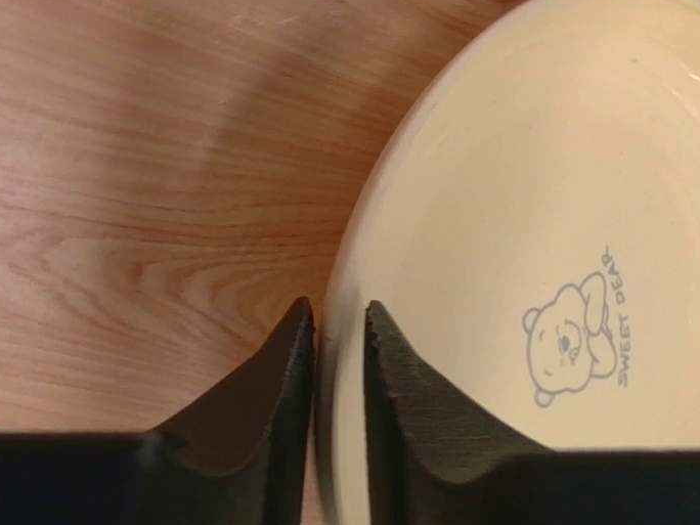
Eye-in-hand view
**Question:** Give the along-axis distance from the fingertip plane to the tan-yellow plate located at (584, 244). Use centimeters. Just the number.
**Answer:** 4.9

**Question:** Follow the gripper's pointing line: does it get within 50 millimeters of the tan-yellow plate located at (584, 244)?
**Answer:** No

